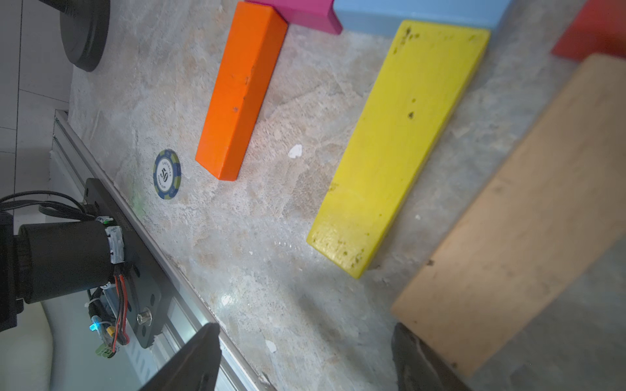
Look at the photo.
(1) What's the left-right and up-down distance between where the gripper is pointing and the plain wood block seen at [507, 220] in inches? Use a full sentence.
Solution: In the wrist camera view, aligning the jaws with the plain wood block seen at [507, 220] takes a move of 2.4 inches right and 2.1 inches up.
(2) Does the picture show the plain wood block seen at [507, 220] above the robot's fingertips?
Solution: Yes.
